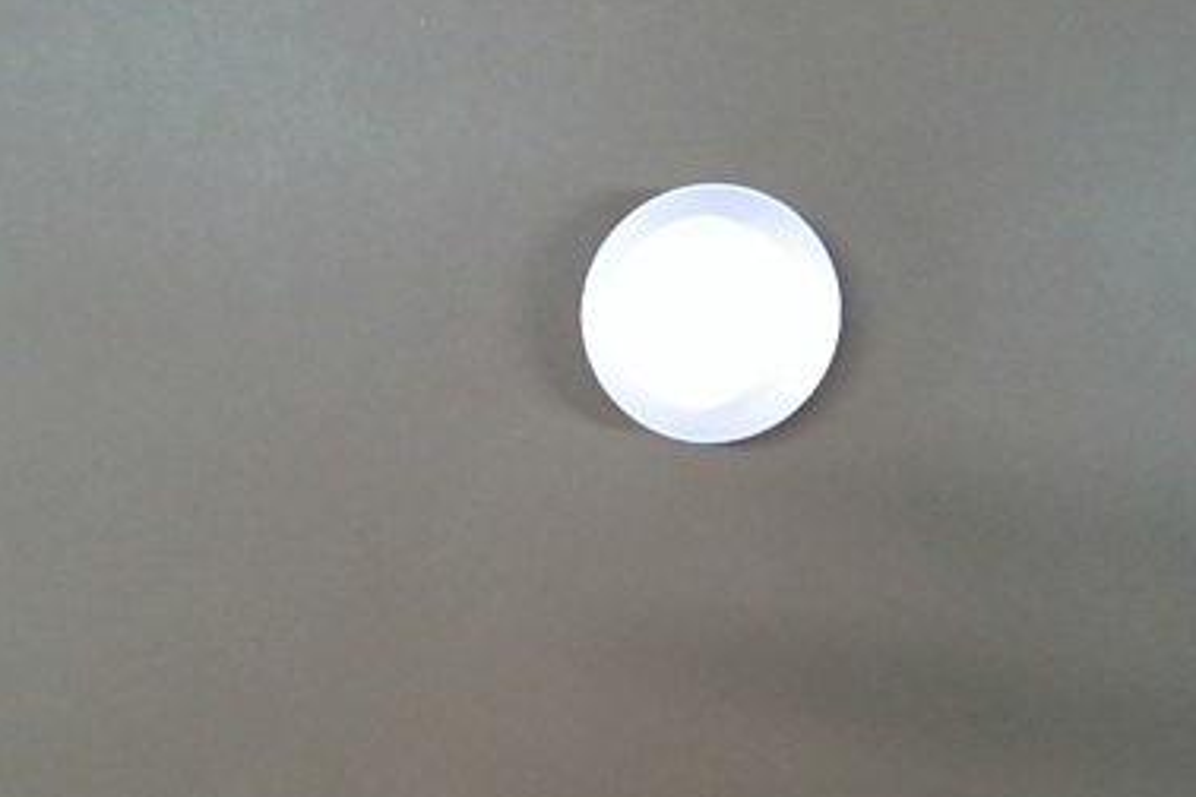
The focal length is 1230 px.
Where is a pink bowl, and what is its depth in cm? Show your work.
Location: (707, 311)
Opposite edges: (580, 314), (843, 314)
Size in the image = 843 - 580 = 263 px
Physical size ~ 12.5 cm
Distance from the camera = focal length * physical size / size in the image = 1230 * 12.5 / 263 = 58.5 cm
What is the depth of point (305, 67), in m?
0.606
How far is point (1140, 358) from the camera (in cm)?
60.7
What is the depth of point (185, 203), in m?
0.620
